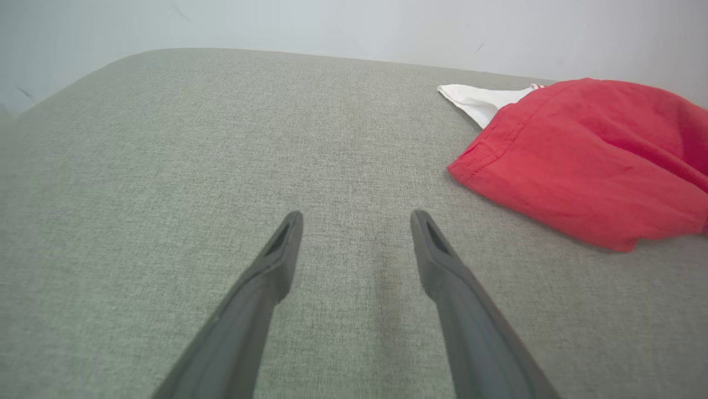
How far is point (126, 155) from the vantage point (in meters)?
0.19

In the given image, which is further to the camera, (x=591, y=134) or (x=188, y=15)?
(x=188, y=15)

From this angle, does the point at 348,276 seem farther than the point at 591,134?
No

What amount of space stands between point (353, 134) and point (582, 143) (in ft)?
0.57

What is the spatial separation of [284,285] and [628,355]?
0.18 metres

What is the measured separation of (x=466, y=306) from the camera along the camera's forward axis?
0.07 metres

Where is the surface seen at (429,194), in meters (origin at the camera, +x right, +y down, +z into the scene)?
(0.052, -0.012, 0.184)

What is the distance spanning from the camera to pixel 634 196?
0.549ft

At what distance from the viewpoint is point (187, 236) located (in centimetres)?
15.2

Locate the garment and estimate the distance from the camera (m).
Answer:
(586, 160), 0.188 m

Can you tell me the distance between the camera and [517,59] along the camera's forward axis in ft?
1.80

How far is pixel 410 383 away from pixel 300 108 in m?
0.22

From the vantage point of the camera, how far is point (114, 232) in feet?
0.49

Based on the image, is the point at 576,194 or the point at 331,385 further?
the point at 576,194

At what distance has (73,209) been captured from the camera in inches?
6.18

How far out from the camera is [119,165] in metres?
0.18

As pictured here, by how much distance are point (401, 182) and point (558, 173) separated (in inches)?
4.36

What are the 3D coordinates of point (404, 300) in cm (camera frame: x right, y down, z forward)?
(2.7, 4.6, 14.1)
